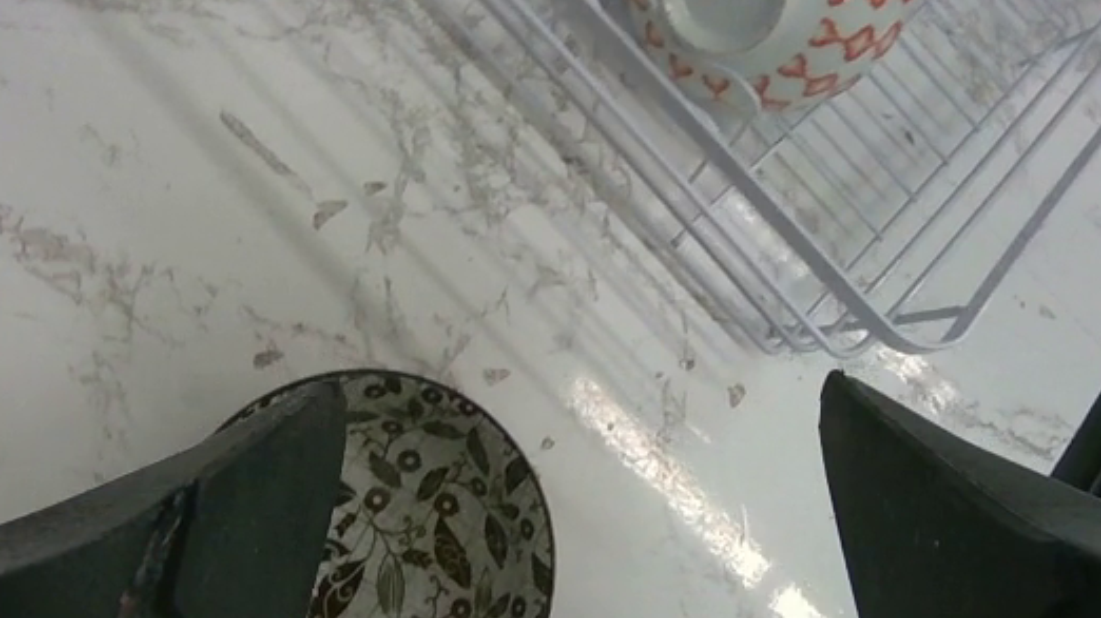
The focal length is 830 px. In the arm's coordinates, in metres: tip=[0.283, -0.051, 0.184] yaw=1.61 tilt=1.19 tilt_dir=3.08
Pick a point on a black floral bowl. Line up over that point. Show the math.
Black floral bowl: at (408, 578)
Where the gripper would land: (486, 469)
Offset right in the picture ≈ -0.022 m
Offset up in the picture ≈ -0.036 m
Picture right, in the arm's axes = (cos(yaw), sin(yaw)) = (cos(1.61), sin(1.61)) = (-0.039, 0.999)
Picture up, in the arm's axes = (-sin(yaw), cos(yaw)) = (-0.999, -0.039)
Move = offset right · picture right + offset up · picture up = -0.022 · (-0.039, 0.999) + (-0.036) · (-0.999, -0.039) = (0.037, -0.021) m
New position = tip + move = (0.283, -0.051) + (0.037, -0.021) = (0.320, -0.072) m
Distance to move = √(0.037² + (-0.021)²) = 0.043 m
Already lined up (within 0.02 m)? 0.043 ≥ 0.02, so no
